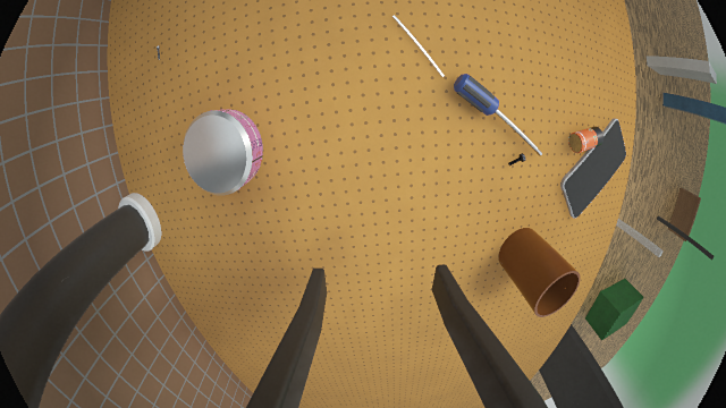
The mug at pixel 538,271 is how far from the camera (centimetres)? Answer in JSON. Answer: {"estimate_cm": 20.6}
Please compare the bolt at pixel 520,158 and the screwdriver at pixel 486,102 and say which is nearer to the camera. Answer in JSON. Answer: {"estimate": "screwdriver"}
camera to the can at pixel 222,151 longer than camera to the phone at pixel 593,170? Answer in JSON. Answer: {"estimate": false}
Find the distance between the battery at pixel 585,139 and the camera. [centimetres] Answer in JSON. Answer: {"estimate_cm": 19.7}
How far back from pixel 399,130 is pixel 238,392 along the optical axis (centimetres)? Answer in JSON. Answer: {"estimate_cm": 29.4}
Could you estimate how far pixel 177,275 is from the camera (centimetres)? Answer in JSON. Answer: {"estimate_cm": 30.4}
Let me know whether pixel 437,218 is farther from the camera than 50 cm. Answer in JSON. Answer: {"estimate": false}
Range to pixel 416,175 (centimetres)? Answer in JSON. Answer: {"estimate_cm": 24.3}
